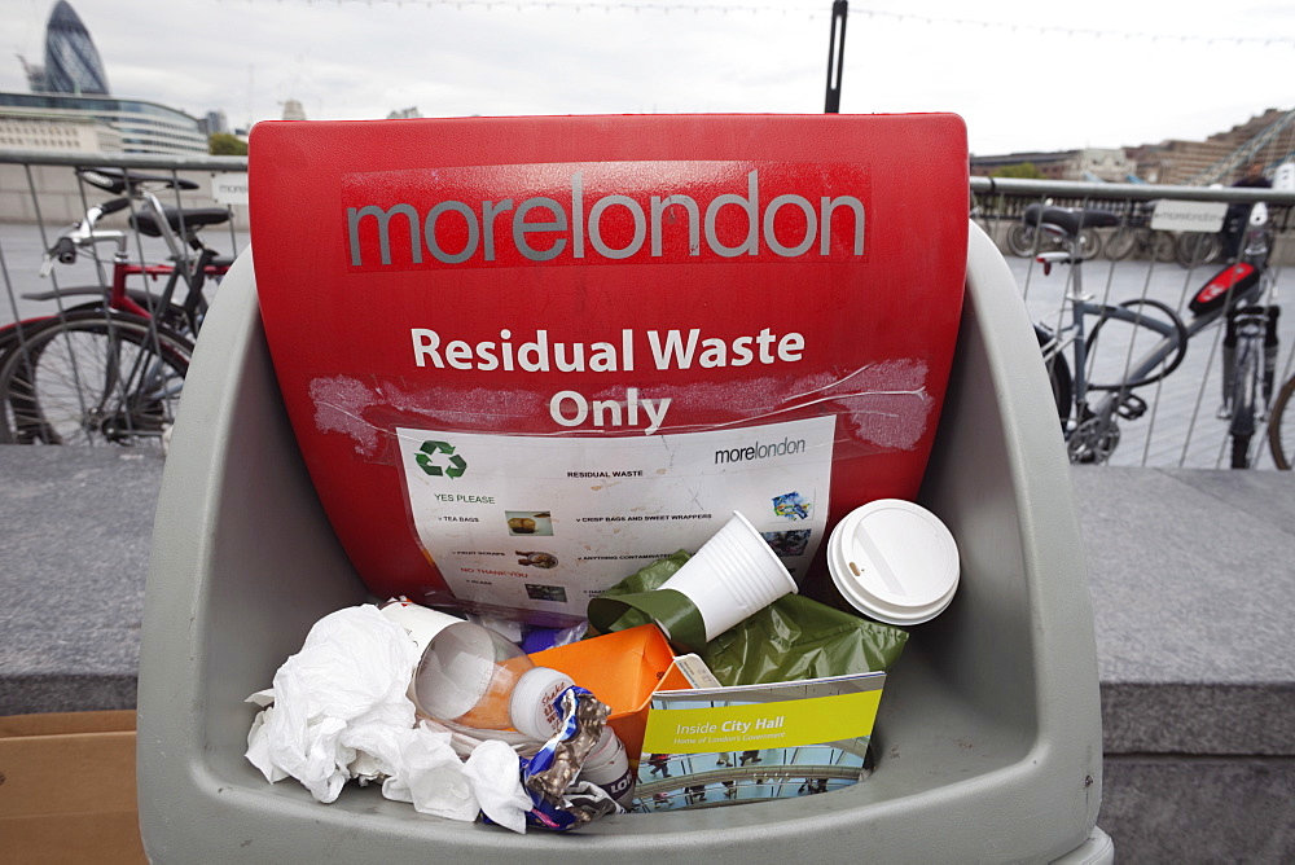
The object referred to as the recycling information leaflet located at column 606, row 505 is roughly 27.0 cm long.
The estimated depth of the green plastic bag located at column 765, row 633 from the camera is 61.6 cm.
The orange cardboard box located at column 620, row 675 measures 9.1 cm across.
